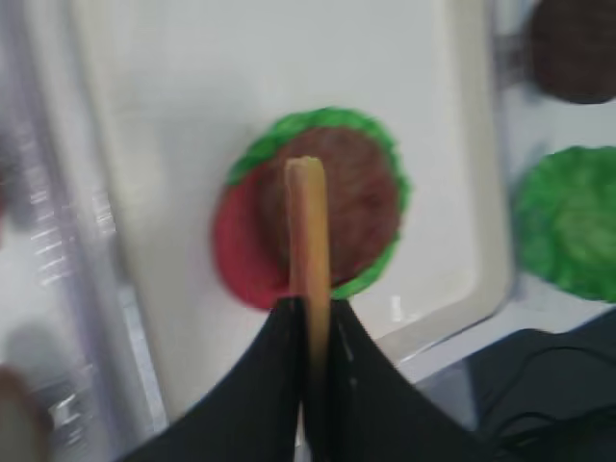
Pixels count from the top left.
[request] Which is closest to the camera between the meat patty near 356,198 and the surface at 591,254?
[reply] the meat patty near 356,198
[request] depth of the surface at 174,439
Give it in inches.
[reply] 2.5in
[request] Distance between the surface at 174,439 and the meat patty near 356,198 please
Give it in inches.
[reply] 8.3in
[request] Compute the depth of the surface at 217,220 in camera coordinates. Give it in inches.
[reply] 10.7in
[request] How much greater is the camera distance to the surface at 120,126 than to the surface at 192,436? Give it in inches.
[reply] 7.8in
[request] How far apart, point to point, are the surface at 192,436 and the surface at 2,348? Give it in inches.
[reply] 9.4in
